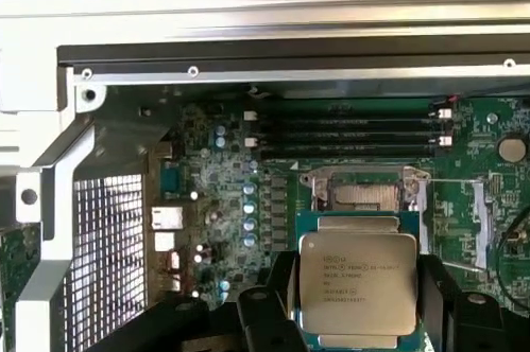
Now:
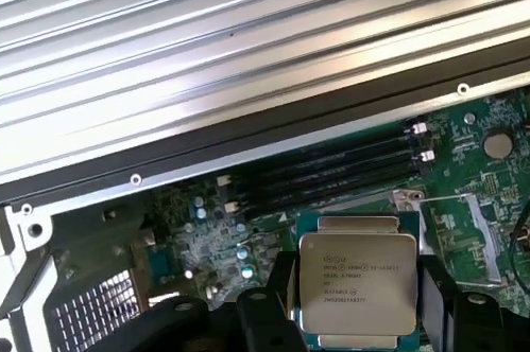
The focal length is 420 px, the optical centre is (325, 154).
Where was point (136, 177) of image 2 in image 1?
[194, 69]
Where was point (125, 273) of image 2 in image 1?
[139, 176]
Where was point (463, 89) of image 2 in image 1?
[509, 64]
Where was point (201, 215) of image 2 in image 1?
[219, 144]
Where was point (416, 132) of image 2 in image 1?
[441, 116]
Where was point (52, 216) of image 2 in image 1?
[107, 86]
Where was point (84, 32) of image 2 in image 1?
out of view
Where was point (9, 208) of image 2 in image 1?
[70, 69]
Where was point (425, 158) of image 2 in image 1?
[442, 143]
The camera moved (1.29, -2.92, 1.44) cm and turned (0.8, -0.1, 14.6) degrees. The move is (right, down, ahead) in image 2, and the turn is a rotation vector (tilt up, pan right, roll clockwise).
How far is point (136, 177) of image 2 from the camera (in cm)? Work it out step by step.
In image 1: (194, 69)
Lens distortion: small
With the camera's turn undone = (194, 69) rotated by (-0.8, 0.1, -14.6) degrees = (179, 111)
Disparity in y = 111 - 177 = -66 px
Pixels from centre = 111 - 154 = -43 px
Depth = (focal length × move down - pixels from centre × move ahead) / disparity = (420 × (-2.92) - (-43) × 1.44) / (-66) = (-1226.4 - (-61.92)) / (-66) = -1164.48 / (-66) = 17.6 cm
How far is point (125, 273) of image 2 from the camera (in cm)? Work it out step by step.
In image 1: (139, 176)
Lens distortion: small
With the camera's turn undone = (139, 176) rotated by (-0.8, 0.1, -14.6) degrees = (152, 228)
Disparity in y = 228 - 273 = -45 px
Pixels from centre = 228 - 154 = 74 px
Depth = (focal length × move down - pixels from centre × move ahead) / disparity = (420 × (-2.92) - 74 × 1.44) / (-45) = (-1226.4 - 106.56) / (-45) = -1332.96 / (-45) = 29.6 cm
